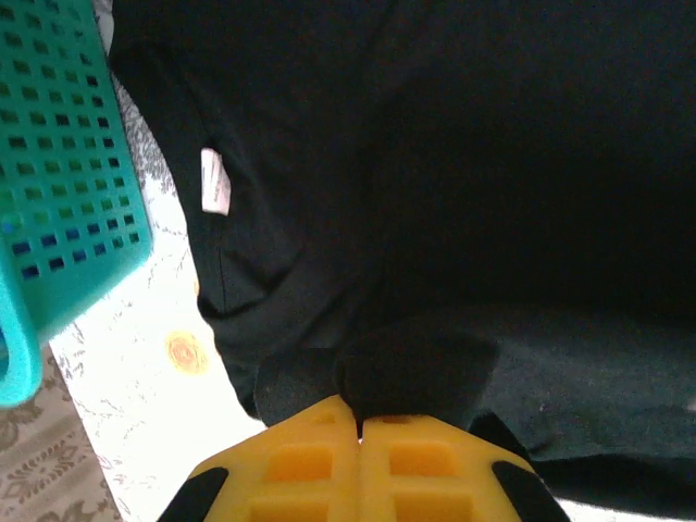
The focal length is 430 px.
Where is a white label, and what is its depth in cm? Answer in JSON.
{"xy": [215, 181], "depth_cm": 22.5}
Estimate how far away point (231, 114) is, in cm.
21.9
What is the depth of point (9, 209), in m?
0.168
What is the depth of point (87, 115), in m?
0.215
